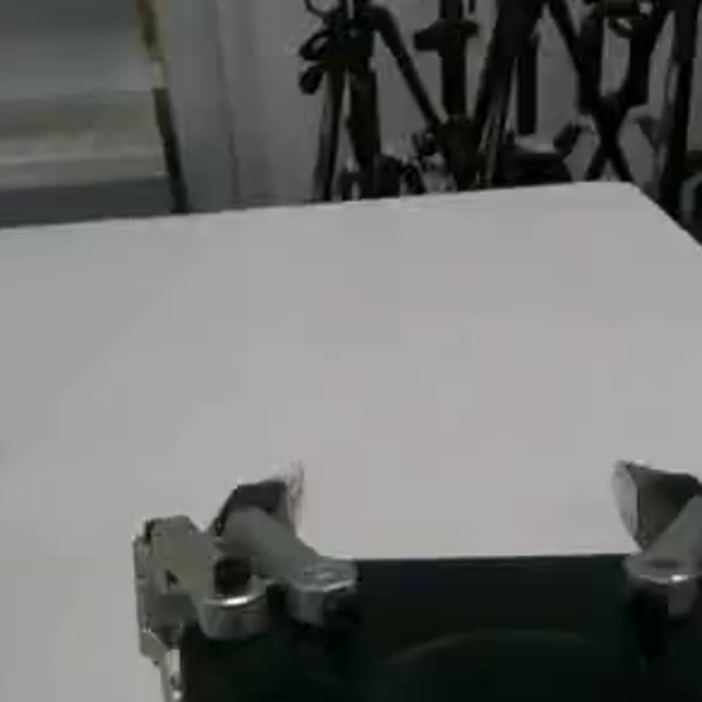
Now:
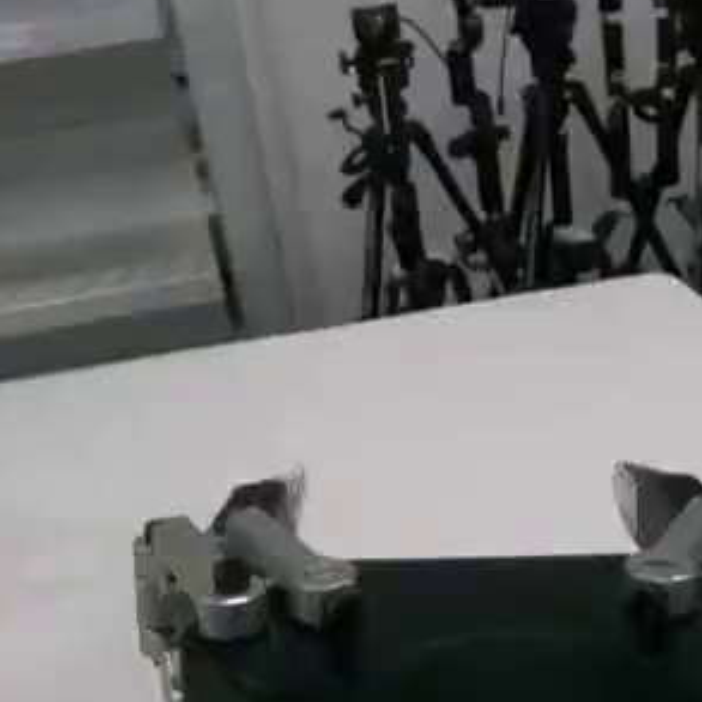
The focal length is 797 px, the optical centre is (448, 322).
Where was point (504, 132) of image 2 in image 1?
[473, 29]
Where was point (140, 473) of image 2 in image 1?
[60, 341]
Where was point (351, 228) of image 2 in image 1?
[306, 115]
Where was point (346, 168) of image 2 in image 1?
[305, 53]
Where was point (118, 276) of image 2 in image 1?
[54, 143]
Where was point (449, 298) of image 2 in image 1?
[404, 195]
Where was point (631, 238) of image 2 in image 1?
[592, 155]
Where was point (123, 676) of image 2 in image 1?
[26, 543]
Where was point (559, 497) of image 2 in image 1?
[496, 395]
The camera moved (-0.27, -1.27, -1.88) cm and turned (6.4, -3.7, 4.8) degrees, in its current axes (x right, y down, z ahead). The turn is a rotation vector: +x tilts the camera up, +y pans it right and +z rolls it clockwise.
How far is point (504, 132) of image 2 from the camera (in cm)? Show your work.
Same point in image 1: (473, 29)
Lens distortion: small
With the camera's turn undone = (473, 29) rotated by (-6.4, 3.7, -4.8) degrees = (503, 123)
Parallax in y = 123 − 132 = -9 px, too small to triangulate
Depth by eye ≈ 119.6 cm
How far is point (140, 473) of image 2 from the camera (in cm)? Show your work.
Same point in image 1: (60, 341)
Lens distortion: small
With the camera's turn undone = (60, 341) rotated by (-6.4, 3.7, -4.8) degrees = (124, 459)
Parallax in x = 124 − 140 = -16 px
Pixels from centre = 124 − 448 = -324 px
Depth = (focal length × move right − pixels from centre × move ahead) ÷ parallax = (797 × (-0.27) − (-324) × (-1.88)) ÷ (-16) = (-215.19 − 609.12) ÷ (-16) = -824.31 ÷ (-16) = 51.5 cm
